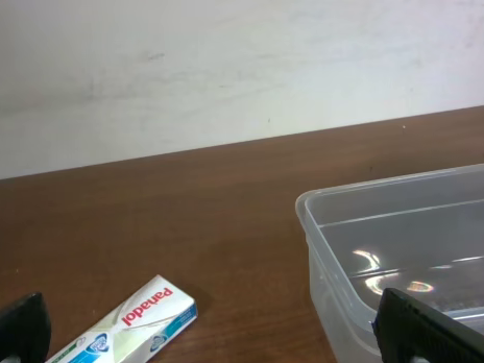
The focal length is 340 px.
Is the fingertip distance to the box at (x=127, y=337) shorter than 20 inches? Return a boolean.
true
